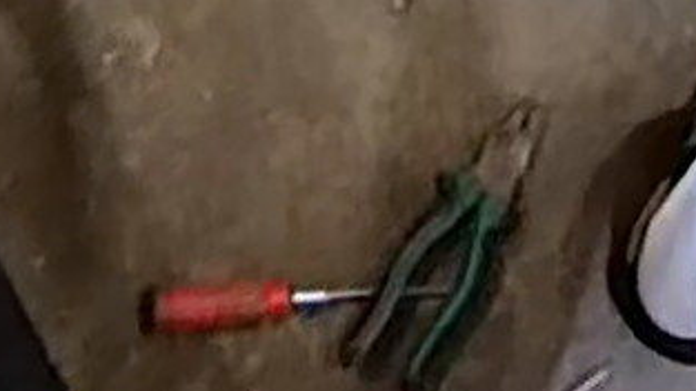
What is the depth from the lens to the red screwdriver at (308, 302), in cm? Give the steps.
Opposite edges: (138, 313), (445, 292)
Actual size across the line of sight ≈ 18.8 cm
Apparent size = sqrt((445 - 138)^2 + (313 - 292)^2) = 308 px
Focal length ≈ 1550 px
Distance = focal length * actual size / apparent size = 1550 * 18.8 / 308 = 94.6 cm
